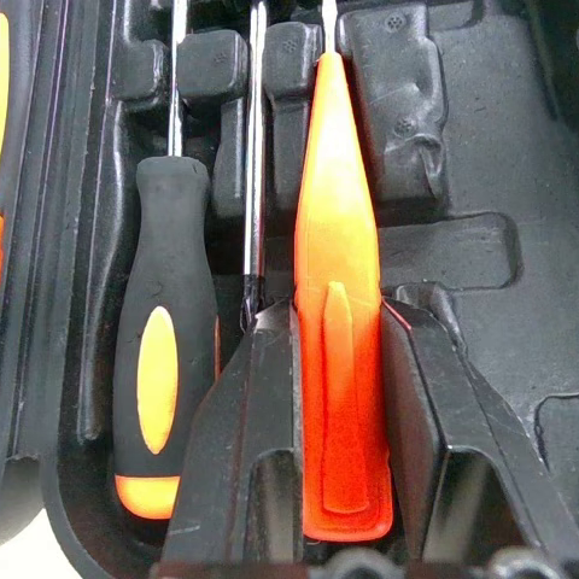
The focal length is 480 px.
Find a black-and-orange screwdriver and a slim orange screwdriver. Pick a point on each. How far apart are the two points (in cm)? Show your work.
Black-and-orange screwdriver: pixel (168, 332), depth ≈ 9.9 cm
Slim orange screwdriver: pixel (348, 479), depth ≈ 8.5 cm
Difference in the image plane ≈ 4.4 cm
Depth difference = 9.9 - 8.5 = 1.4 cm
Distance = √(difference in the image plane² + depth difference²) = √(4.4² + 1.4²) = 4.6 cm
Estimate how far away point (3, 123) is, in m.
0.120
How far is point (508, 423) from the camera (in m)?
0.063
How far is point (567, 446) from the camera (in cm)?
9.7
